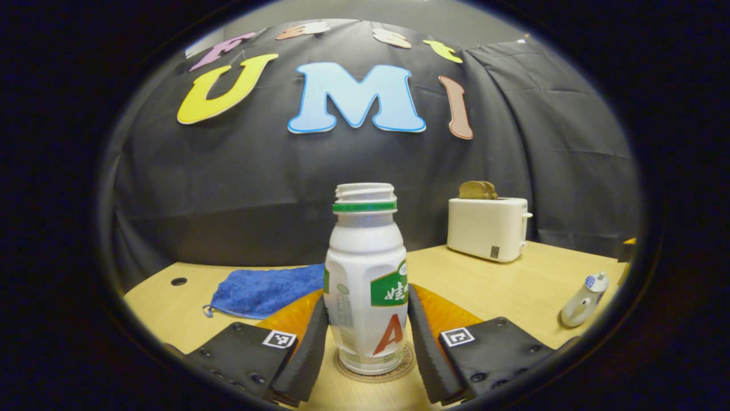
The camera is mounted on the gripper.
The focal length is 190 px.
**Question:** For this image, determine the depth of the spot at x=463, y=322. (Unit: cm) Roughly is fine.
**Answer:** 7

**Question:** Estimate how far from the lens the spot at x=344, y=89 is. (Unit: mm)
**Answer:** 399

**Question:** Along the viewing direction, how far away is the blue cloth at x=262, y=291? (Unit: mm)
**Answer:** 236

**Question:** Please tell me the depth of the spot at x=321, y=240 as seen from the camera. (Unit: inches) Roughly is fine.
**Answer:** 17

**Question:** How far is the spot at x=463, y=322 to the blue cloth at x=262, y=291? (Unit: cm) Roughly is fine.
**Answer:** 29

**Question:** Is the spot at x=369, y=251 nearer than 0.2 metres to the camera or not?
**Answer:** Yep.

